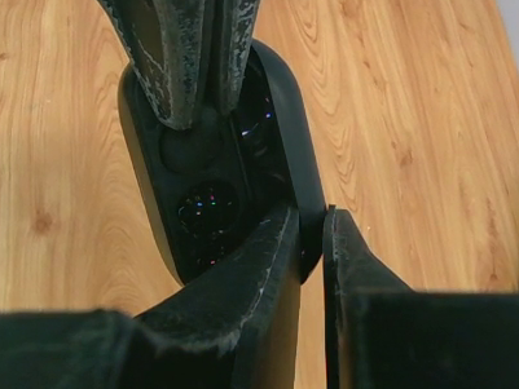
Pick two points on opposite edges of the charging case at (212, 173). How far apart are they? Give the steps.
Physical span ≈ 4.2 cm
Opposite edges: (142, 189), (312, 152)
Span in pixels = √((312 - 142)² + (189 - 152)²) = 174 px
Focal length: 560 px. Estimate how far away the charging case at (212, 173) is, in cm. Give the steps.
Depth = focal length · physical span / span in pixels = 560 · 4.2 / 174 = 13.5 cm
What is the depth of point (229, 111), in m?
0.131
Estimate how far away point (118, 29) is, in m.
0.120
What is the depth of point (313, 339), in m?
0.459
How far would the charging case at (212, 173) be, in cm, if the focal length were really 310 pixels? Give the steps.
Depth = focal length · physical span / span in pixels = 310 · 4.2 / 174 = 7.5 cm
